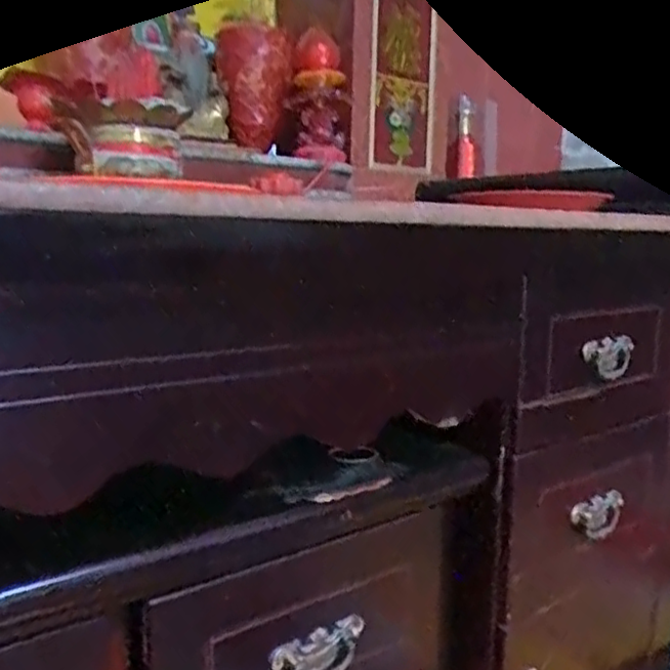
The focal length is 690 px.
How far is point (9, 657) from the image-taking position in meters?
0.412

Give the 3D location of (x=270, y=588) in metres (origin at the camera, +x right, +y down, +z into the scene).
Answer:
(-0.049, 0.195, 0.528)

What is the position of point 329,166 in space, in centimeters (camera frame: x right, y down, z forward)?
(-0.9, -27.2, 110.5)

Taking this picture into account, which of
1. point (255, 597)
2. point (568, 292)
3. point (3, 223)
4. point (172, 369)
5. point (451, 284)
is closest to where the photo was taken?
point (3, 223)

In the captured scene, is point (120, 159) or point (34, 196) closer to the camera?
point (34, 196)

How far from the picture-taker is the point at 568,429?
70.8cm

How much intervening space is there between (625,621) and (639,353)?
343 millimetres

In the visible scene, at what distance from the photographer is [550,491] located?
0.707m

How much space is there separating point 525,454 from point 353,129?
0.701 meters

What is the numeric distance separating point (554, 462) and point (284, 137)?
0.857 metres

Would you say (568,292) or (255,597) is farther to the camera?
(568,292)

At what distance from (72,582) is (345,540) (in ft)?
0.742

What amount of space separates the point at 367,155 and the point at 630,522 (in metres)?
0.734

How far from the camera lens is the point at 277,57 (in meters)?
1.253

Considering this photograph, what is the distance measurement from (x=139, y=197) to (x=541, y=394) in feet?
1.464

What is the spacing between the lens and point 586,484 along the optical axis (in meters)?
0.747

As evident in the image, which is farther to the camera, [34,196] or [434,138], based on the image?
[434,138]

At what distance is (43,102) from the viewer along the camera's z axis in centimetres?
88.5

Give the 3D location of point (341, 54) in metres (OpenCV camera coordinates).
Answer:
(0.011, -0.476, 1.165)

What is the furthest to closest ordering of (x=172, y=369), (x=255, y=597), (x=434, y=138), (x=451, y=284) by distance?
(x=434, y=138)
(x=451, y=284)
(x=255, y=597)
(x=172, y=369)

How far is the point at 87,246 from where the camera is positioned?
0.365 m

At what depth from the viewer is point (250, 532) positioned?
497mm

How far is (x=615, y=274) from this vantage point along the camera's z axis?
72.0 centimetres
